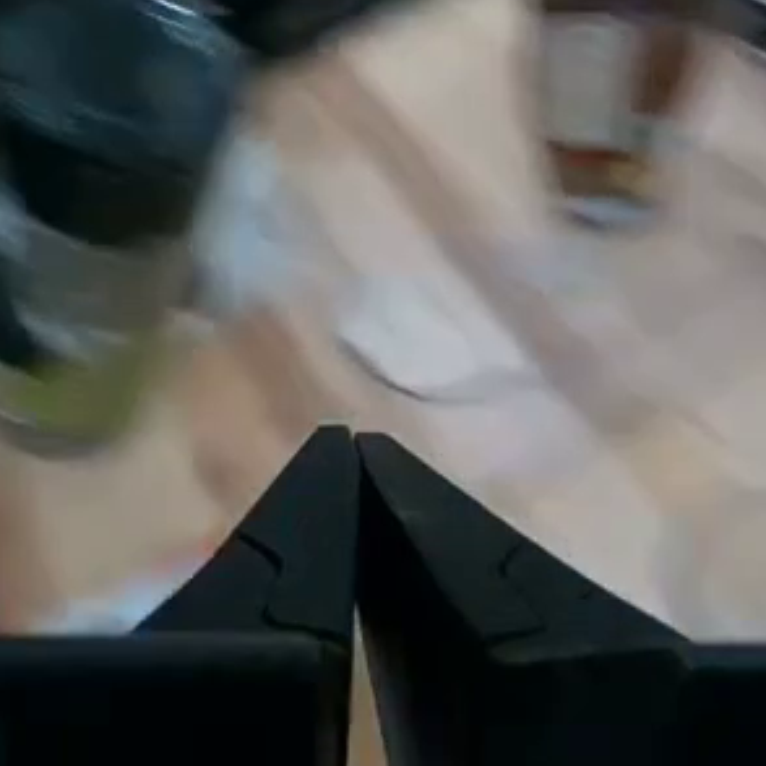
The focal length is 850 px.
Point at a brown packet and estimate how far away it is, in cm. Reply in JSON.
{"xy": [616, 35], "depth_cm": 38.8}
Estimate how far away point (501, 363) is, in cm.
42.8
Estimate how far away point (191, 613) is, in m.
0.061
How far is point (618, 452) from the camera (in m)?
0.382
